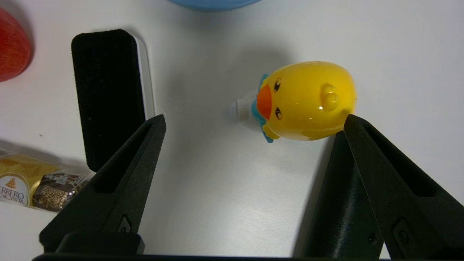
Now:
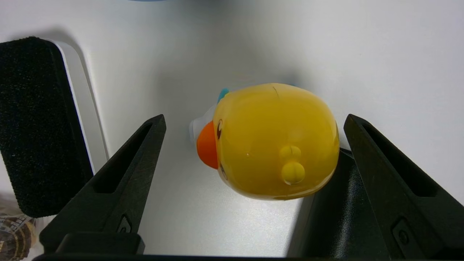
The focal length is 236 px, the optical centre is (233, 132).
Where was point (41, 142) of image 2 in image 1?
[113, 109]
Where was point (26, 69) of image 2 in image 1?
[111, 52]
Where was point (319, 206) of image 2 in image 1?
[331, 177]
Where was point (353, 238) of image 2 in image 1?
[359, 201]
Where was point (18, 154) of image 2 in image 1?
[93, 118]
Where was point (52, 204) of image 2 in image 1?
hidden
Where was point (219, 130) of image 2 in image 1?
[277, 85]
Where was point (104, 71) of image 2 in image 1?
[162, 62]
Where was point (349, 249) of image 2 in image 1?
[357, 210]
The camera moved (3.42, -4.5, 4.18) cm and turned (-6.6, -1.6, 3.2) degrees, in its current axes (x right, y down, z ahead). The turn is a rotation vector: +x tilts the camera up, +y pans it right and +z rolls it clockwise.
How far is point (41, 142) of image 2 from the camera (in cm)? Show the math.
Match in image 1: (113, 109)
Lens distortion: small
Without the rotation = (113, 109) rotated by (6.6, 1.6, -3.2) degrees = (117, 88)
Disparity in x = 117 - 41 = 76 px
Pixels from centre = 117 - 233 = -116 px
Depth = (focal length * move right - pixels from centre * move ahead) / disparity = (236 * 3.42 - (-116) * 4.18) / 76 = (807.12 - (-484.88)) / 76 = 1292 / 76 = 17.0 cm
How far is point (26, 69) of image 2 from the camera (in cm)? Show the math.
Match in image 1: (111, 52)
Lens distortion: small
Without the rotation = (111, 52) rotated by (6.6, 1.6, -3.2) degrees = (109, 29)
Disparity in x = 109 - 26 = 83 px
Pixels from centre = 109 - 233 = -124 px
Depth = (focal length * move right - pixels from centre * move ahead) / disparity = (236 * 3.42 - (-124) * 4.18) / 83 = (807.12 - (-518.32)) / 83 = 1325.44 / 83 = 16.0 cm
